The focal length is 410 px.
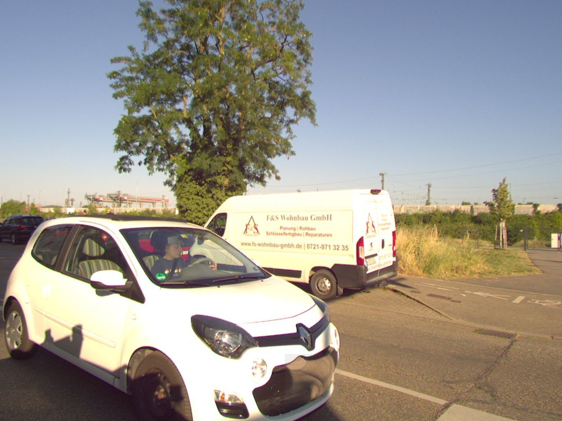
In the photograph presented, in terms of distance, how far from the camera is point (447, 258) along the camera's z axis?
13623mm

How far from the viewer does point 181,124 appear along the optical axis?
81.6 ft

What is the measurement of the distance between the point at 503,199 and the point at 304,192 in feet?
97.1

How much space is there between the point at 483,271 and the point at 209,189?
12.9 meters

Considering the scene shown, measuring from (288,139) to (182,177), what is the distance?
23.6 ft

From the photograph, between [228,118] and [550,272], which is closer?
[550,272]

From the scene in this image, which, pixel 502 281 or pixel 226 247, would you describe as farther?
pixel 502 281

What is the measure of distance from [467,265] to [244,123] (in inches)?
532

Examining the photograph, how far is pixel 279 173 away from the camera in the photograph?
22.3 metres

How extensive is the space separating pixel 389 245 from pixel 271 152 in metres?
11.5

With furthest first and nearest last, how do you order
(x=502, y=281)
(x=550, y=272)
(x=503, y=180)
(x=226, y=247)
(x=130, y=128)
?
(x=503, y=180) → (x=130, y=128) → (x=550, y=272) → (x=502, y=281) → (x=226, y=247)

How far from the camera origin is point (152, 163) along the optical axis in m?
22.5

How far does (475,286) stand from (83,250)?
10.6 meters

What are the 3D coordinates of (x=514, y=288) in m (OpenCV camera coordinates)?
(6.12, 1.99, 11.41)

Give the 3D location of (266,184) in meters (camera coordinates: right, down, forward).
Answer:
(-0.95, -1.62, 25.82)

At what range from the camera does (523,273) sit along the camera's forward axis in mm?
15264

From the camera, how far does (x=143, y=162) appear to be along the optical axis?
2401 cm

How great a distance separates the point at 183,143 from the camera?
24111 millimetres

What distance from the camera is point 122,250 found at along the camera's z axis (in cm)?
472

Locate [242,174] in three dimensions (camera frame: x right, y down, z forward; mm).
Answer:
(-2120, -1907, 22199)

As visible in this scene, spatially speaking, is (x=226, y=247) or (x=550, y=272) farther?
(x=550, y=272)

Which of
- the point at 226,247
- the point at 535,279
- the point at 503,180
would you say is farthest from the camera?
the point at 503,180

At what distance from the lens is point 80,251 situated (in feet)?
12.8
